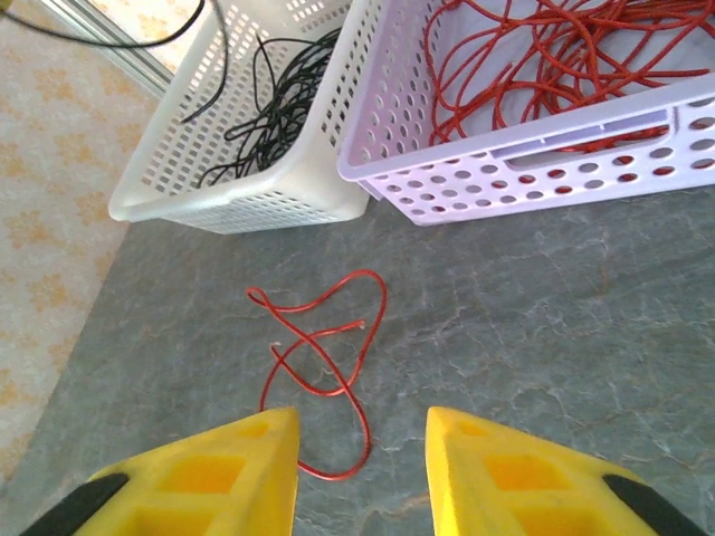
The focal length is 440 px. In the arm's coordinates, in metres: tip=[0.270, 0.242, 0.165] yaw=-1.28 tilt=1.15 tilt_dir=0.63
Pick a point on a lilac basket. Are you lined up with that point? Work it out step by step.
Lilac basket: at (536, 168)
Spot straight below the gripper: (559, 490)
Error right in the picture: about 0.036 m (as if seen from straight overhead; perspective puts the point's pixel left of the landing spot)
Error up in the picture: about 0.134 m
Picture right, in the arm's axes = (cos(yaw), sin(yaw)) = (cos(-1.28), sin(-1.28)) = (0.287, -0.958)
Picture up, in the arm's axes = (-sin(yaw), cos(yaw)) = (0.958, 0.287)
Move = error right * picture right + error up * picture up = 0.036 * (0.287, -0.958) + 0.134 * (0.958, 0.287) = (0.139, 0.004) m
Goal = tip + move = (0.270, 0.242) + (0.139, 0.004) = (0.409, 0.246) m
Length of the move = sqrt(0.139^2 + 0.004^2) = 0.139 m
Lined up (within 0.02 m)? 0.139 >= 0.02, so no
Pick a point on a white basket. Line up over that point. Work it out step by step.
White basket: at (246, 179)
Spot straight below the gripper: (559, 490)
Error right in the picture: about -0.114 m
Error up in the picture: about 0.167 m
Picture right, in the arm's axes = (cos(yaw), sin(yaw)) = (cos(-1.28), sin(-1.28)) = (0.287, -0.958)
Picture up, in the arm's axes = (-sin(yaw), cos(yaw)) = (0.958, 0.287)
Move = error right * picture right + error up * picture up = -0.114 * (0.287, -0.958) + 0.167 * (0.958, 0.287) = (0.127, 0.157) m
Goal = tip + move = (0.270, 0.242) + (0.127, 0.157) = (0.397, 0.399) m
Length of the move = sqrt(0.127^2 + 0.157^2) = 0.202 m
Lined up already (within 0.02 m)? 0.202 >= 0.02, so no
